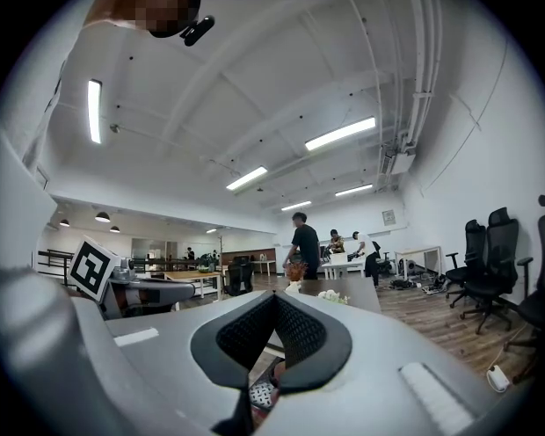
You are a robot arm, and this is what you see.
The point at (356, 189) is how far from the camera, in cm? The depth of the point at (356, 189) is 367.0 cm.
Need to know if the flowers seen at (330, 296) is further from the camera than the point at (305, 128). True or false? False
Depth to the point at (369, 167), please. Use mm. Along the camera's viewing axis, the point at (369, 167) is 3469 mm out.
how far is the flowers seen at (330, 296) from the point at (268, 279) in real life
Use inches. The 3D distance between the point at (268, 279) and the flowers seen at (330, 296) comes to 201.4 in.
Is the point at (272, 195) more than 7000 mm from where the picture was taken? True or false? False
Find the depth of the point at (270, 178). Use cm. The point at (270, 178) sits 391.1 cm from the camera.
